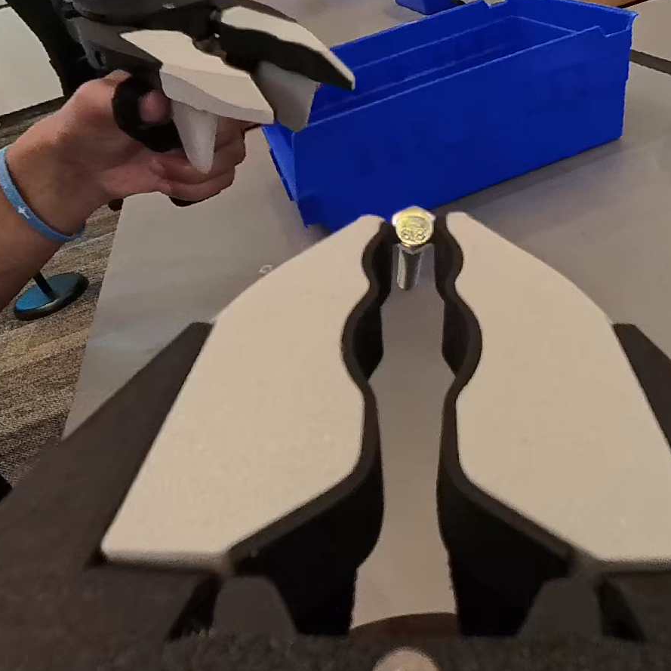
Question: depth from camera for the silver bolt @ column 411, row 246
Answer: About 13.5 centimetres

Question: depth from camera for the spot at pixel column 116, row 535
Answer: About 7.1 centimetres

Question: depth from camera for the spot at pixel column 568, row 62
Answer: About 42.5 centimetres

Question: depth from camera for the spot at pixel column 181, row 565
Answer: About 6.8 centimetres

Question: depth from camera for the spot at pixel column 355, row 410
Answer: About 8.2 centimetres

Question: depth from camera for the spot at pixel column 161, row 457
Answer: About 7.9 centimetres

